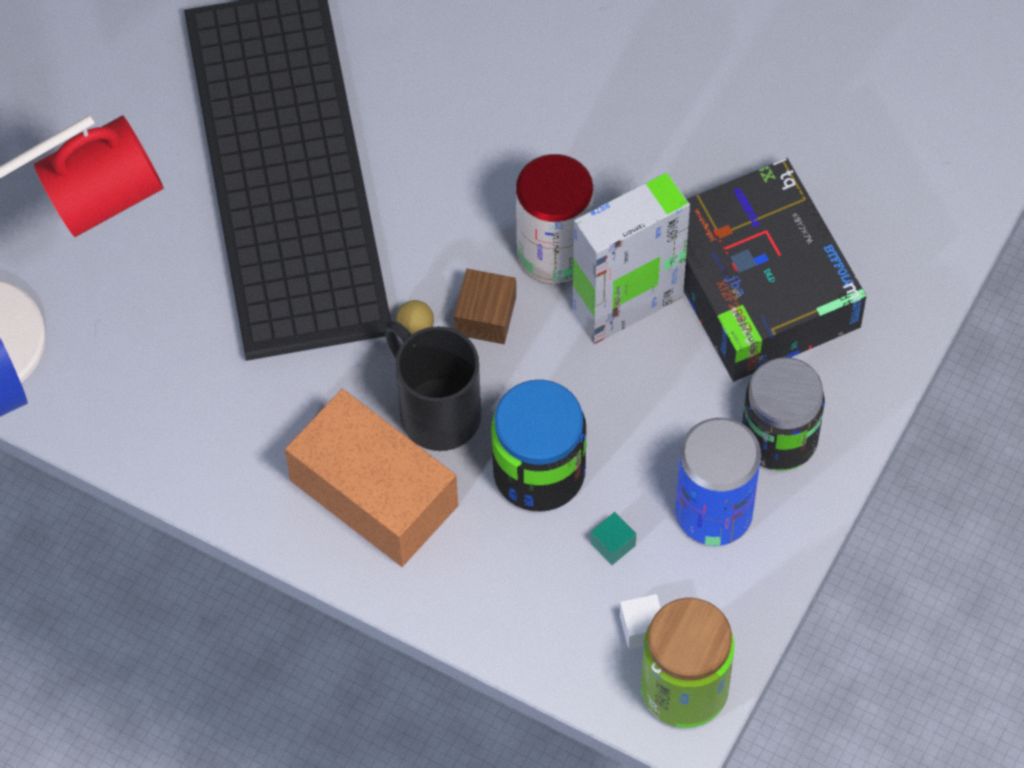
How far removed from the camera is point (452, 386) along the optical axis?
9.676 feet

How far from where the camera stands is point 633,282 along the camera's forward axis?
2.906 meters

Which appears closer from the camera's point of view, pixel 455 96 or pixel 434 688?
pixel 455 96

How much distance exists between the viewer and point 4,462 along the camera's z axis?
3.783m

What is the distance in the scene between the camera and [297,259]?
2.990 metres

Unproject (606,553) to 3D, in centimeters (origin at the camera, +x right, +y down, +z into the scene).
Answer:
(7.9, 14.2, 286.8)

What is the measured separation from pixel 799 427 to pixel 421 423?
0.318m

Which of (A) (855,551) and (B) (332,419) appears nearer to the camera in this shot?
(B) (332,419)

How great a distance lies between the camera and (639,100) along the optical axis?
307.7 centimetres

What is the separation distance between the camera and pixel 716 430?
9.181 feet

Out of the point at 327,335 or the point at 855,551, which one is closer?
the point at 327,335

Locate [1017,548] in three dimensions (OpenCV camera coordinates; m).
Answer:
(0.550, 0.179, 3.726)

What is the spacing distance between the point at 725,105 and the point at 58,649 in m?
1.060

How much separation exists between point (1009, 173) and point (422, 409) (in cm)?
58.6

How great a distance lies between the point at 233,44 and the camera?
10.128 ft

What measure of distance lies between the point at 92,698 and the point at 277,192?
2.792 ft

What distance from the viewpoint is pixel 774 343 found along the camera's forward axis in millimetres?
2920
